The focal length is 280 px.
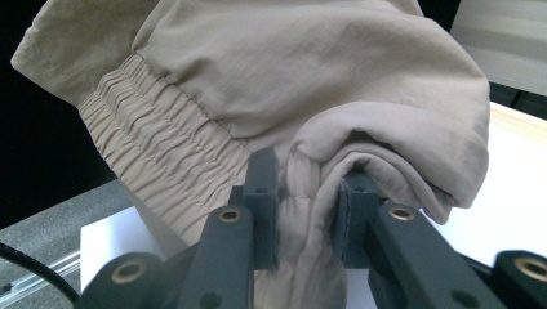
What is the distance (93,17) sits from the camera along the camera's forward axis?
22.2 centimetres

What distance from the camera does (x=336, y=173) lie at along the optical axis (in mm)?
87

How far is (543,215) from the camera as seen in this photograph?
0.255 m

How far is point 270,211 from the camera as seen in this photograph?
7.8cm

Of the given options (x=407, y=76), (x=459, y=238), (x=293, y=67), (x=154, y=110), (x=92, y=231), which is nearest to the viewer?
(x=407, y=76)

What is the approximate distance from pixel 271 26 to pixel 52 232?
4.875ft

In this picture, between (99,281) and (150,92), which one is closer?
(99,281)

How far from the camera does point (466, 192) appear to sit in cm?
8.8

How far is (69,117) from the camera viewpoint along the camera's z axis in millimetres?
966

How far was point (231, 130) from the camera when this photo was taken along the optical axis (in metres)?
0.170

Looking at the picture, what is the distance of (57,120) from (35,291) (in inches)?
24.88

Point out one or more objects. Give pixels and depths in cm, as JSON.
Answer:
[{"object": "elastic waistband", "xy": [161, 160], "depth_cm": 17.8}]

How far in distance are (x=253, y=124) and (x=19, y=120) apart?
1072 mm

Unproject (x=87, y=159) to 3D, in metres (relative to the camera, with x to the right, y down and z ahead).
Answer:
(-0.732, 0.015, 1.098)

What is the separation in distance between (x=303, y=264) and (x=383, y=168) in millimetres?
38

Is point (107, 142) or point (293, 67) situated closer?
point (293, 67)

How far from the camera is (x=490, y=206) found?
0.268 metres

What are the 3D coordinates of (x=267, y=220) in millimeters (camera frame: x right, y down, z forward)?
(-1, 18, 78)
